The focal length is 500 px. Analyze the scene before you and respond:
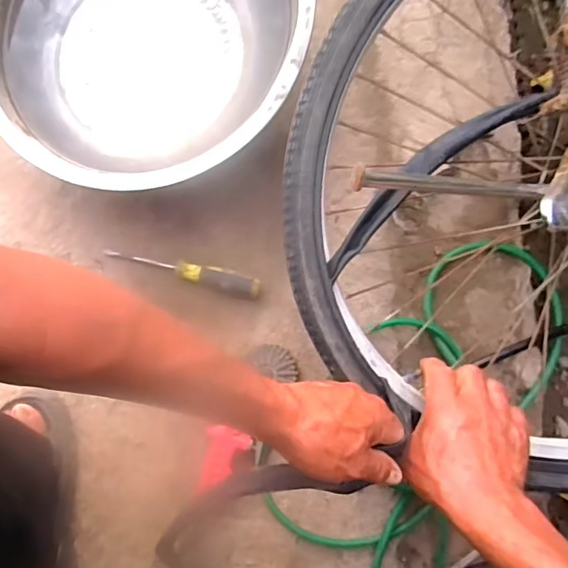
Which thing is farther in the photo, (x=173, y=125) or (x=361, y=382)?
(x=173, y=125)

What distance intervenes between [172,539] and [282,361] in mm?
246

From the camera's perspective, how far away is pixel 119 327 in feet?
0.902

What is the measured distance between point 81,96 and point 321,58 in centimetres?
31.6

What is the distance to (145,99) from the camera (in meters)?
0.619

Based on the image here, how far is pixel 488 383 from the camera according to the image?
0.482 meters

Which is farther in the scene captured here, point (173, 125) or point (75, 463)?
point (173, 125)

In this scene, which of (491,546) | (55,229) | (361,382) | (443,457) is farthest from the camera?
(55,229)

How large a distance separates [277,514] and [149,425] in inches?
7.20

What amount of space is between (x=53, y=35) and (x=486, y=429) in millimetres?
654

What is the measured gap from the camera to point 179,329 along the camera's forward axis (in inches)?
11.96

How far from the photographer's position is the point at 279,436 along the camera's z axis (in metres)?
0.335

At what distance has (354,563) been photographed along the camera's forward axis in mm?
549

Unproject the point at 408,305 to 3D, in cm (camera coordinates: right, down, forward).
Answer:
(13.5, 3.1, 61.6)

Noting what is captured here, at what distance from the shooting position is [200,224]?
1.998ft

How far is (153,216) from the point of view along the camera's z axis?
61.3cm

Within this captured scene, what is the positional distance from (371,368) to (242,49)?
0.405 metres

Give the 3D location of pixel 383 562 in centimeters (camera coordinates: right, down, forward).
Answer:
(10.7, 31.5, 55.4)

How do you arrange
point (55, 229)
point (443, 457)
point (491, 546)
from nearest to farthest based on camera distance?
point (491, 546), point (443, 457), point (55, 229)

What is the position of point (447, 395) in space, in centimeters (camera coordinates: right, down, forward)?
(13.7, 10.1, 46.2)

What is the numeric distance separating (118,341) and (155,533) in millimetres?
376

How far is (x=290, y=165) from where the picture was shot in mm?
477

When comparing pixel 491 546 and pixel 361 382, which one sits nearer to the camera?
pixel 491 546
